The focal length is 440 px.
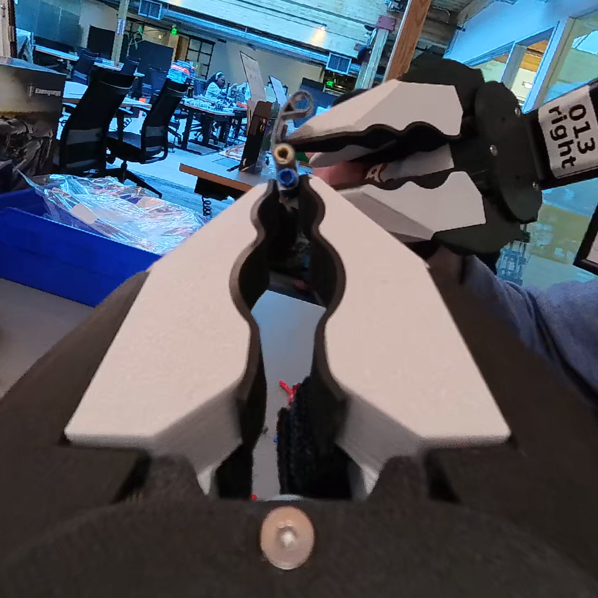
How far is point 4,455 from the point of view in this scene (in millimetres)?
64

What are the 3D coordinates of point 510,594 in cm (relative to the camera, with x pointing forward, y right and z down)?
(5.1, 2.1, 2.9)

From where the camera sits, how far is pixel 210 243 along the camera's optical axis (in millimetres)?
101

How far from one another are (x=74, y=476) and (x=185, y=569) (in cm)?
2.1

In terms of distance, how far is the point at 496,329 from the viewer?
0.083 meters

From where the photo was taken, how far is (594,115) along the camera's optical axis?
19.9 centimetres

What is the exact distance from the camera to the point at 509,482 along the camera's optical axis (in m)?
0.063

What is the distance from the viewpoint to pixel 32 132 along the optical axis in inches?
23.88

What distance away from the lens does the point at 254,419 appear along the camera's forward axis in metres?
0.080

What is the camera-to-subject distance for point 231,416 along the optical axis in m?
0.073

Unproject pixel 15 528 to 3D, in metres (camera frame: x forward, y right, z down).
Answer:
(0.058, -0.034, 0.026)

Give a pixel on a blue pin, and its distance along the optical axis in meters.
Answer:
(285, 176), 0.128 meters
